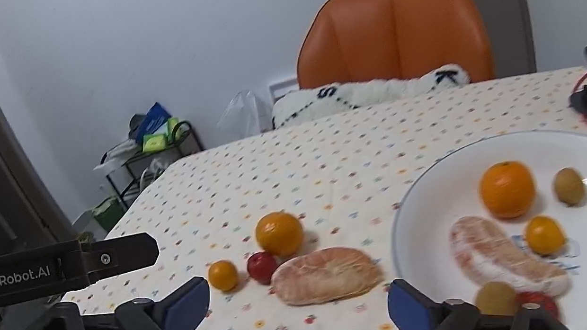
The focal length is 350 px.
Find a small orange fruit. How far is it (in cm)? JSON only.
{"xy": [506, 183], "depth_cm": 20.8}
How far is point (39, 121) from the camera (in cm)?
205.1
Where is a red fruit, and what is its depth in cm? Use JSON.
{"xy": [262, 265], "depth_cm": 26.3}
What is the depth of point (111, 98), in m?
1.88
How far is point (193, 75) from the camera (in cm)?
175.1
